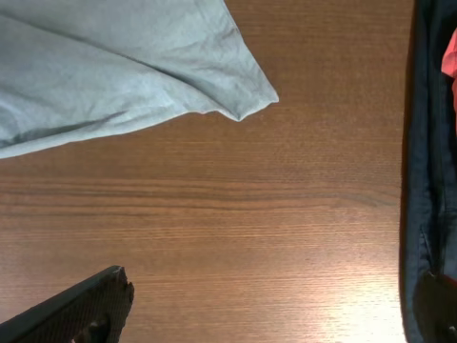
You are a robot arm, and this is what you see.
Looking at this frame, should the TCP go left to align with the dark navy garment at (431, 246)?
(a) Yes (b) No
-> (b)
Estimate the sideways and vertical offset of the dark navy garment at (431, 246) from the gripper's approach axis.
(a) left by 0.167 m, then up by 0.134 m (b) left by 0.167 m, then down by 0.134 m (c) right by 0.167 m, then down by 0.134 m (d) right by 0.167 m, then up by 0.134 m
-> (c)
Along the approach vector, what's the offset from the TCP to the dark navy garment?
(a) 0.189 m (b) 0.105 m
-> (a)
